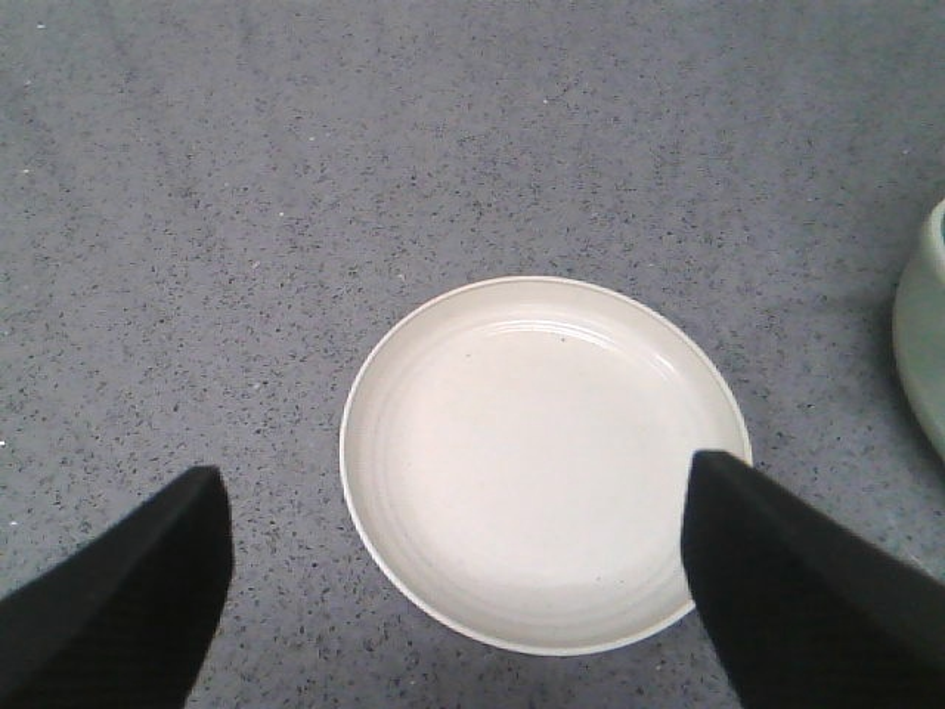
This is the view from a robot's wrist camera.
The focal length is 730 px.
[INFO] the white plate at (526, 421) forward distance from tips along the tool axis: 23.3 cm
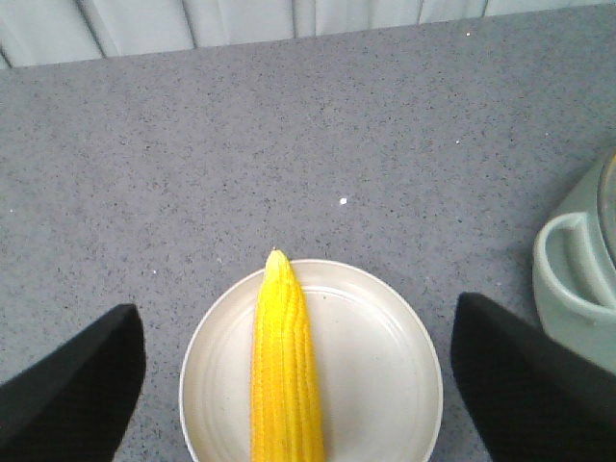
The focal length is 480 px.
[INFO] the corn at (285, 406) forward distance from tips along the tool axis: 15.9 cm
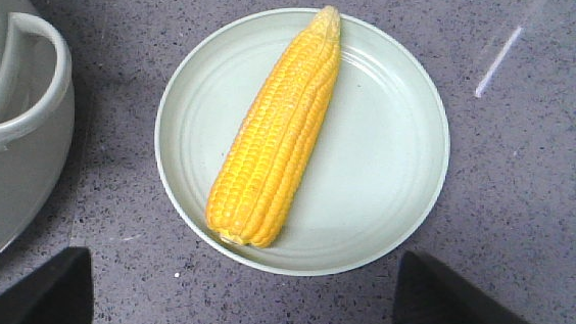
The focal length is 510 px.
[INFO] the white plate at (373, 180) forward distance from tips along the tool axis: 21.9 cm
